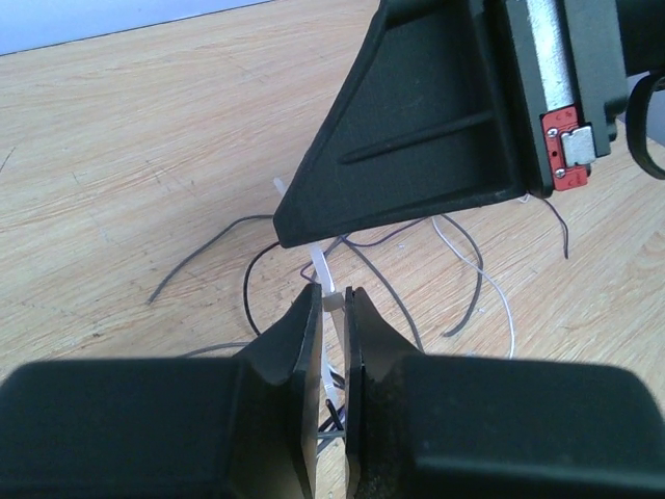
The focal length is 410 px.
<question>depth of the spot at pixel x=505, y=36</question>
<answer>It's 3.9 in away.</answer>
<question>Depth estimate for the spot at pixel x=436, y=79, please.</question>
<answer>Approximately 4.7 in.</answer>
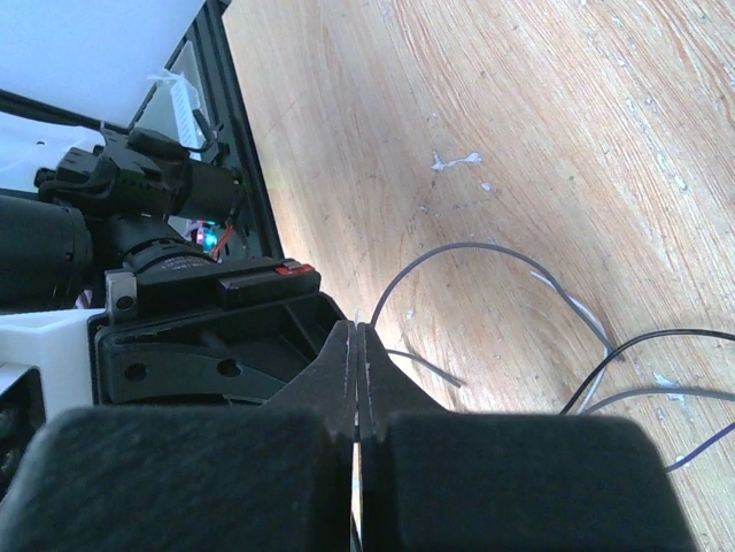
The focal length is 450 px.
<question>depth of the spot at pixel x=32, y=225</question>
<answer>It's 8.1 in away.</answer>
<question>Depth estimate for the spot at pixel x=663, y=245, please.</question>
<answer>Approximately 9.2 in.</answer>
